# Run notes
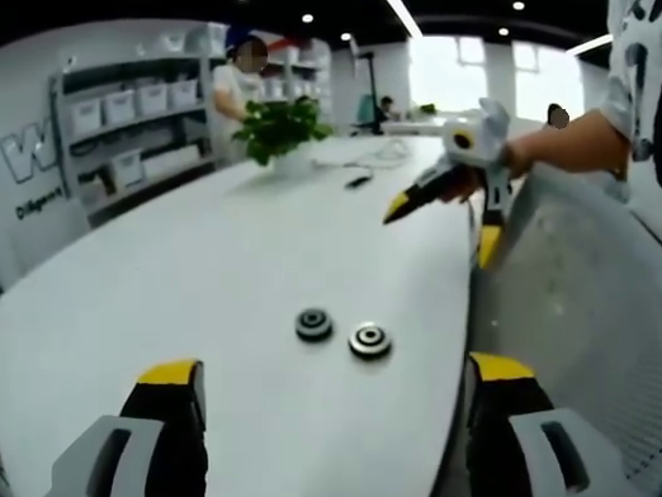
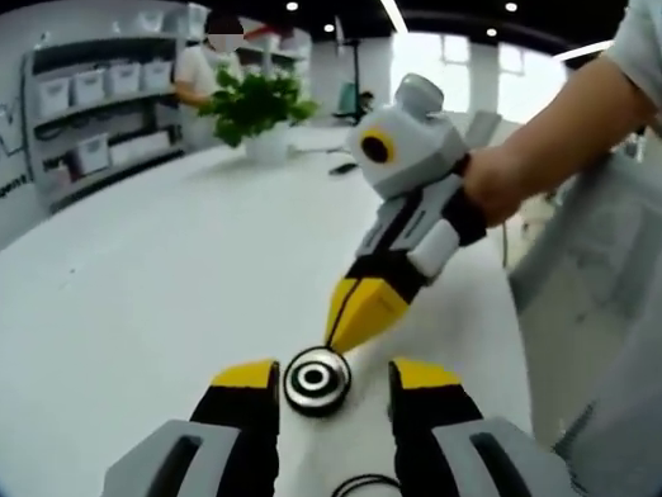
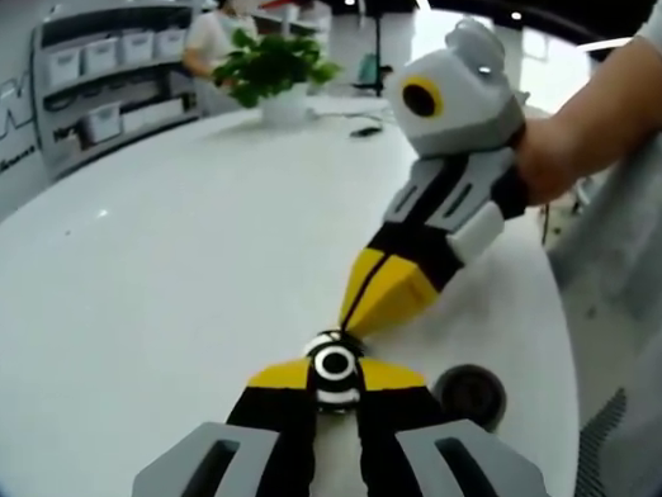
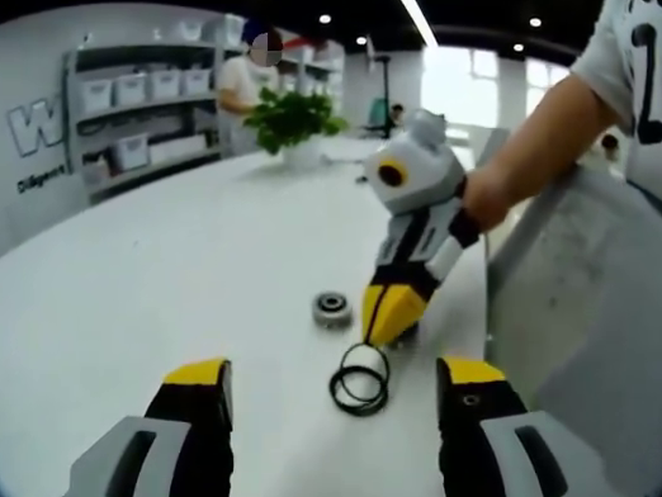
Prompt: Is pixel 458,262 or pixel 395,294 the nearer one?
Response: pixel 395,294

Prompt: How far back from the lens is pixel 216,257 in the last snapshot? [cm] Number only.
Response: 39.3

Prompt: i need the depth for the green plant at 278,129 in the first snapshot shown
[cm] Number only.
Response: 82.6

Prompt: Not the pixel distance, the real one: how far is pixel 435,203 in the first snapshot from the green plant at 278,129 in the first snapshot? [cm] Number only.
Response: 55.7

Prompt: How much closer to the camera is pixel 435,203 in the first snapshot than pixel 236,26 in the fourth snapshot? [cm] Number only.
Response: 139.2

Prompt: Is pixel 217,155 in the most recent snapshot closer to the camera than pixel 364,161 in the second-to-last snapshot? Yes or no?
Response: no

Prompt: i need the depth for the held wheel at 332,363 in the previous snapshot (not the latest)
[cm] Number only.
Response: 12.7

